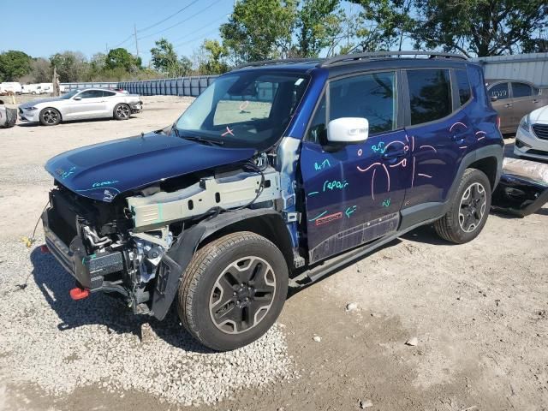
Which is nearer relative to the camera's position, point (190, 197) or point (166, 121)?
point (190, 197)

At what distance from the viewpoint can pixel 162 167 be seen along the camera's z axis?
9.53ft

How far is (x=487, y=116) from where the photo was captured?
485cm

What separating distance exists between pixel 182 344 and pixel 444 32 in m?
33.5

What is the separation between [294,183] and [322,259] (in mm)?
708

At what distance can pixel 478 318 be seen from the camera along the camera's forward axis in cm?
357

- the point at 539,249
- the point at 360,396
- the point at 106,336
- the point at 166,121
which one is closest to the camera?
the point at 360,396

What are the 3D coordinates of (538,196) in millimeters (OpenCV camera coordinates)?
(3335, -114, 5566)

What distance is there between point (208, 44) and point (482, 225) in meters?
55.0

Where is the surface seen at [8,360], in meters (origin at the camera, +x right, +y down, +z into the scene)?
(-1.88, 1.10, 3.12)

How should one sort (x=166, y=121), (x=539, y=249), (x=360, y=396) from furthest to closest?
(x=166, y=121) > (x=539, y=249) > (x=360, y=396)

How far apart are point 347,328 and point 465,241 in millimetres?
2255

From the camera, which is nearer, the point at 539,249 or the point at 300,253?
the point at 300,253

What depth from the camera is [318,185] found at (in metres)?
3.32

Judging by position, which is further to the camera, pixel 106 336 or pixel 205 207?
pixel 106 336

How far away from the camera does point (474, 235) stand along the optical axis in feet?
16.5

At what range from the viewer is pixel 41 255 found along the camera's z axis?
484cm

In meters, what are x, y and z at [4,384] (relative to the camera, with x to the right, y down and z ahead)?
(-1.76, 1.17, 2.88)

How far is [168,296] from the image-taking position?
2764mm

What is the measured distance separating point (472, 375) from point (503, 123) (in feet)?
33.1

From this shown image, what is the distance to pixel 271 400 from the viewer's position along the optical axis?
2736 mm

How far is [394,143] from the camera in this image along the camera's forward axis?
12.5ft

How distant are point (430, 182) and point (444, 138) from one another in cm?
46
